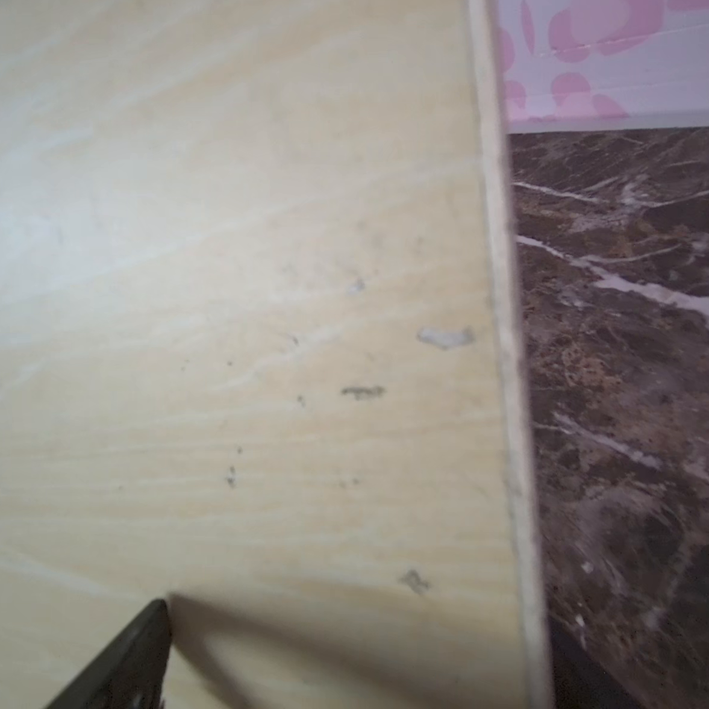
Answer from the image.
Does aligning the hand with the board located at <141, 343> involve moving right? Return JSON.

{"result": false}

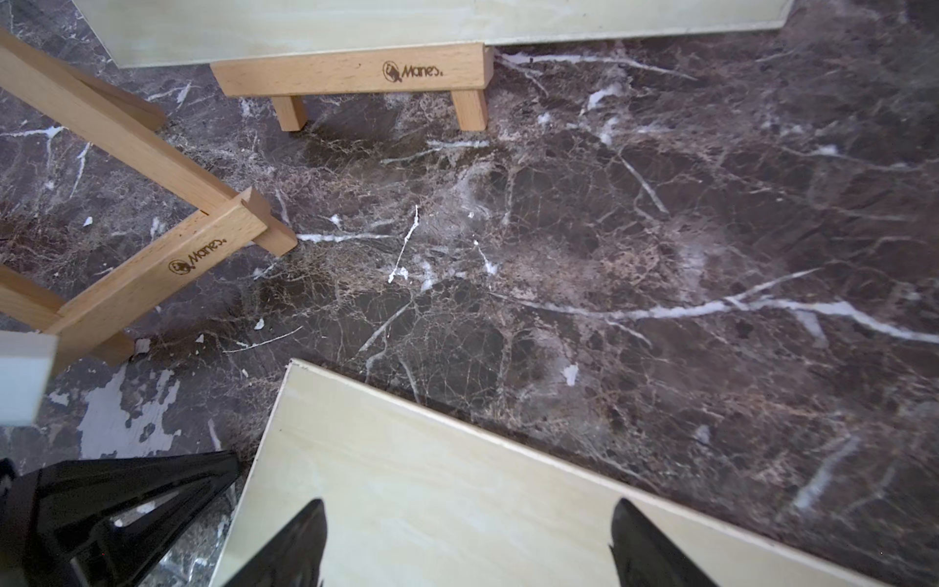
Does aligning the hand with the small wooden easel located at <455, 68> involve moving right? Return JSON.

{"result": false}

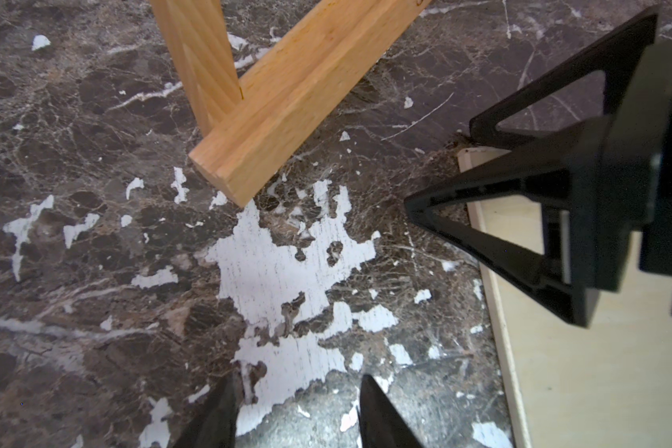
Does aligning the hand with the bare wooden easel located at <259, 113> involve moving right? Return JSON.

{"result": false}

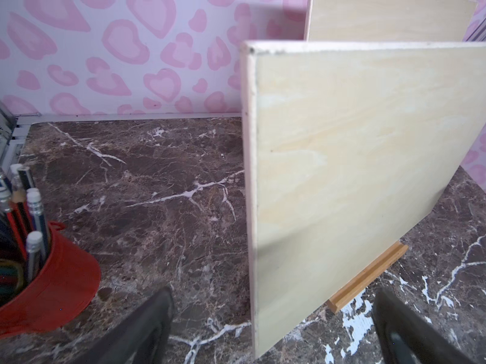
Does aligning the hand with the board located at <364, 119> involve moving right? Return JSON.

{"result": true}

